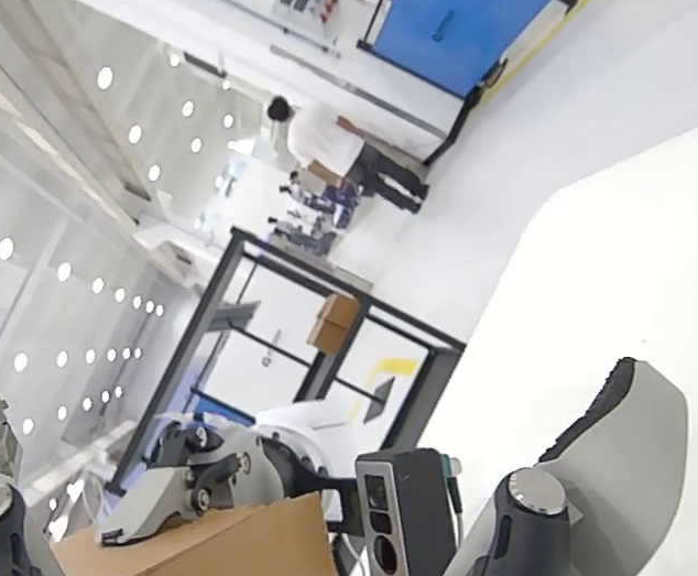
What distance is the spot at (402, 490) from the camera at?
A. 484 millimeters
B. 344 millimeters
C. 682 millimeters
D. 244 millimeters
D. 244 millimeters
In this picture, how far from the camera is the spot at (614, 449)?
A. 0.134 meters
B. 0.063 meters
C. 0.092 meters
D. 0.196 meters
C. 0.092 meters
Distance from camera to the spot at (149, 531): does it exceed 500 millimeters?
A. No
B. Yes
A. No
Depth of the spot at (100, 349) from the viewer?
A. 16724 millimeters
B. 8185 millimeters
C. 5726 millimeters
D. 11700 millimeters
C. 5726 millimeters
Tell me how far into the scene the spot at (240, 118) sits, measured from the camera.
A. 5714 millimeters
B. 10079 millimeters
A. 5714 millimeters
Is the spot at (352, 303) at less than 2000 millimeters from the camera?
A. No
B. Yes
B. Yes
